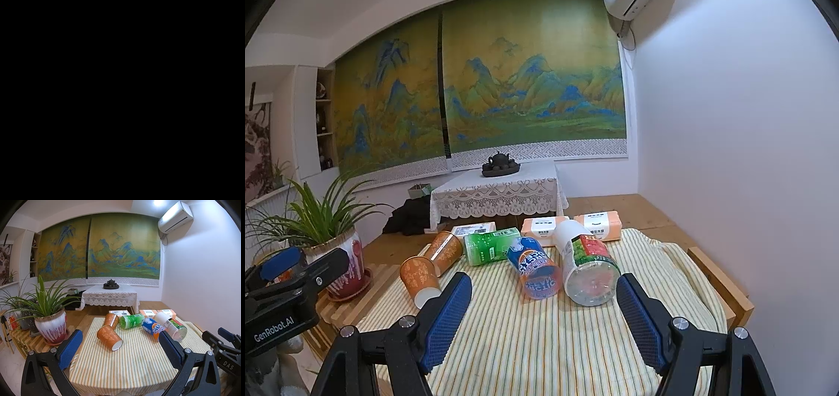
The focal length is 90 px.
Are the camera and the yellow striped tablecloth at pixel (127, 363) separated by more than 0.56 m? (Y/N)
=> N.
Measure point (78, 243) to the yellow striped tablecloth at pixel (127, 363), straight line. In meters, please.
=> Approximately 2.07 m.
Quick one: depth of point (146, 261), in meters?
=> Approximately 1.68 m.
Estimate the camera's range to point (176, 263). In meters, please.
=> Approximately 1.26 m.
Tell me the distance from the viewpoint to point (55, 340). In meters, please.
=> Approximately 0.30 m.
